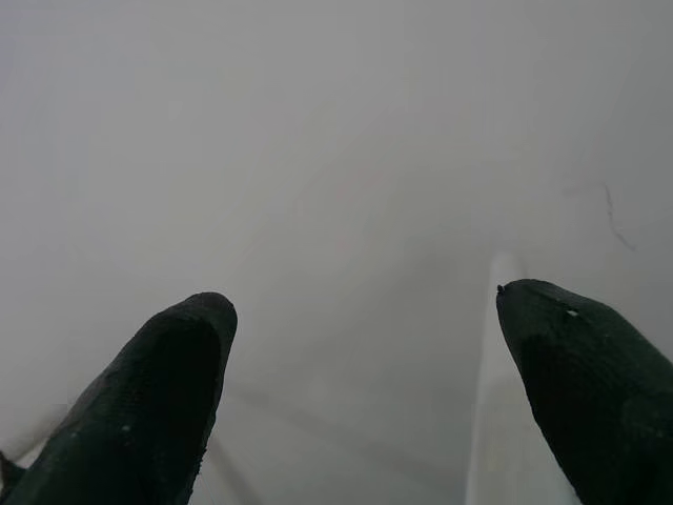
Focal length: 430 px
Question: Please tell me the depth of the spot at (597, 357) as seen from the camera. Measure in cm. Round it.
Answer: Around 7 cm.

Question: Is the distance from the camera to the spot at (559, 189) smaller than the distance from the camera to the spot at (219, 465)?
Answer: Yep

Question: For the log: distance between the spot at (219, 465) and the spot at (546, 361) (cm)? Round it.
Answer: roughly 70 cm

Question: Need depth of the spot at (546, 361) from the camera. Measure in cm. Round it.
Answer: The spot at (546, 361) sits about 8 cm away.

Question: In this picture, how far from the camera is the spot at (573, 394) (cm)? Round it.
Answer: I'd estimate 7 cm.

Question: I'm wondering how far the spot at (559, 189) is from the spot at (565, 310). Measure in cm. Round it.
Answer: roughly 42 cm

